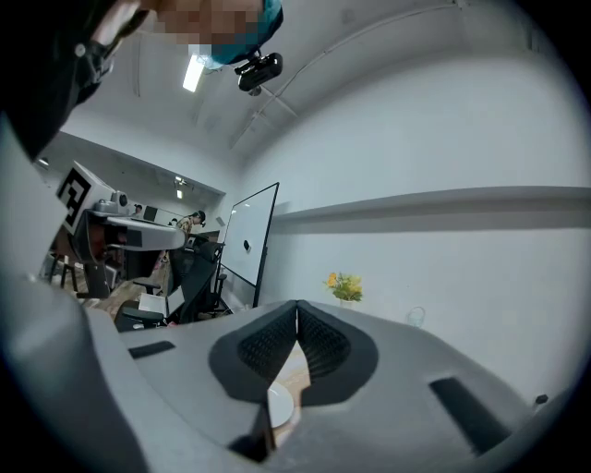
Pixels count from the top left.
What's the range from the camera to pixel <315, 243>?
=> 111.4 cm
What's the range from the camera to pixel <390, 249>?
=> 70.4 cm
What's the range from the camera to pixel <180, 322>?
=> 67.2 cm
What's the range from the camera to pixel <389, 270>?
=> 68.2 cm
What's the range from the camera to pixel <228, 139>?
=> 251.7 cm
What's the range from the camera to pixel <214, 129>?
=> 223.5 cm
